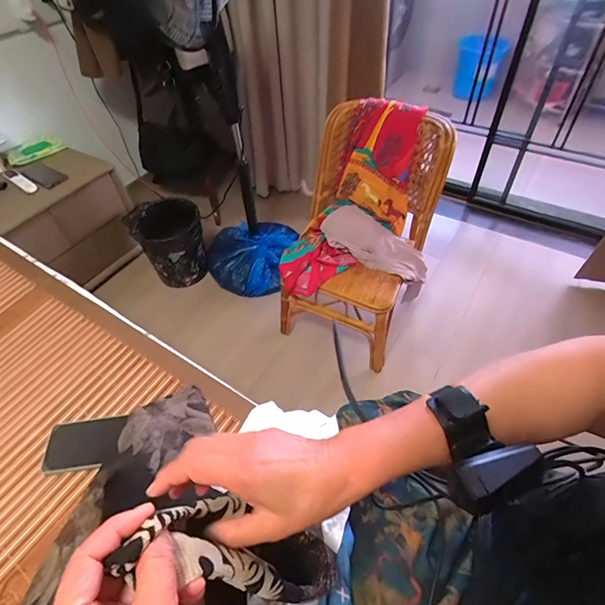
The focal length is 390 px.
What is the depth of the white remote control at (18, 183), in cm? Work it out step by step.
Opposite edges: (5, 172), (36, 192)
Real size across the view ≈ 12.2 cm
Size in pixels = √((36 - 5)² + (192 - 172)²) = 37 px
Distance from the camera = focal length · real size / size in pixels = 390 · 12.2 / 37 = 128.6 cm
